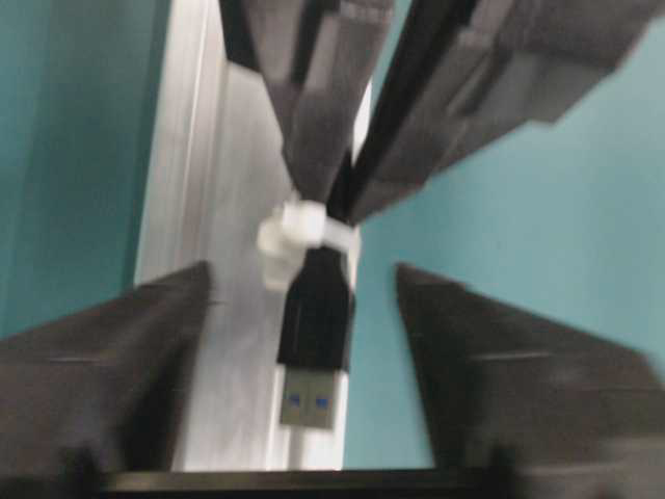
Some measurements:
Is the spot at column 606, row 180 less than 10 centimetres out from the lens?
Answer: No.
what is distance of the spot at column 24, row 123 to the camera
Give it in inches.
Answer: 8.1 inches.
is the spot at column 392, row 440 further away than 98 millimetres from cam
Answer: Yes.
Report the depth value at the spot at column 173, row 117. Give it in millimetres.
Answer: 185 millimetres.
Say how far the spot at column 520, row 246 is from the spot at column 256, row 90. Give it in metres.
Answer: 0.096 metres.
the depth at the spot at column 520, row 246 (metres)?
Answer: 0.211 metres.
